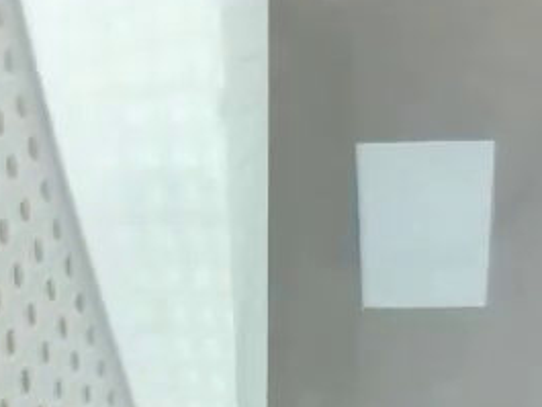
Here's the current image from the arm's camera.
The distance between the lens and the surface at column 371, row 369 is 21.8 cm.
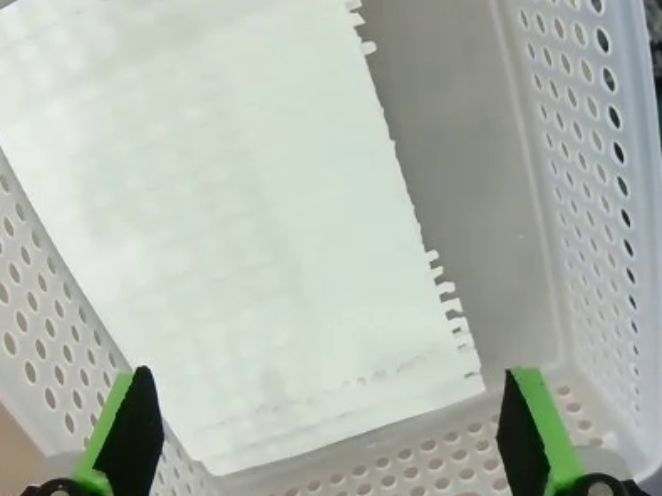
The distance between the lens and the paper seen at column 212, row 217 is 22.5 cm.
